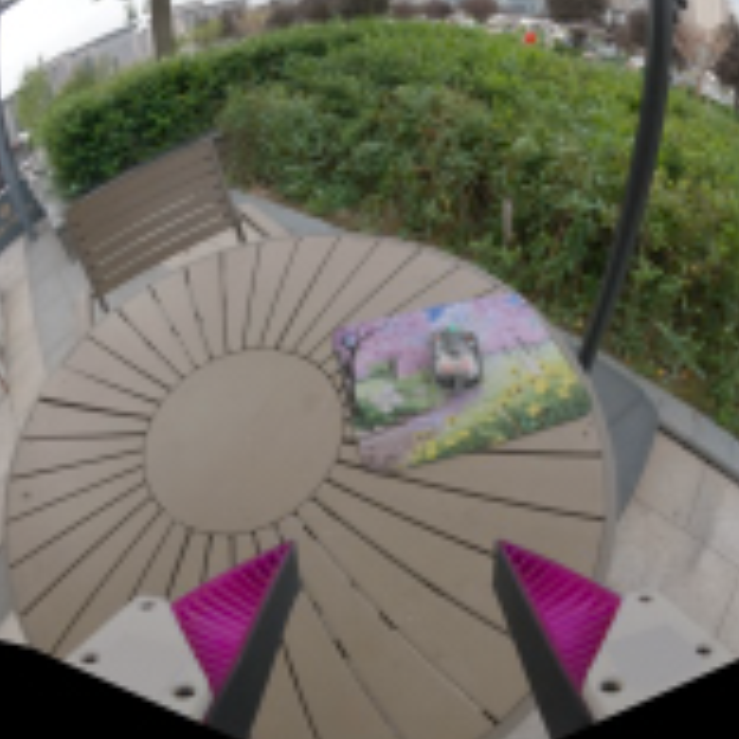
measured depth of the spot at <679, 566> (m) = 0.917
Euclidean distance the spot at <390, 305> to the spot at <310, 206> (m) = 2.074
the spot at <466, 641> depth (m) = 0.291
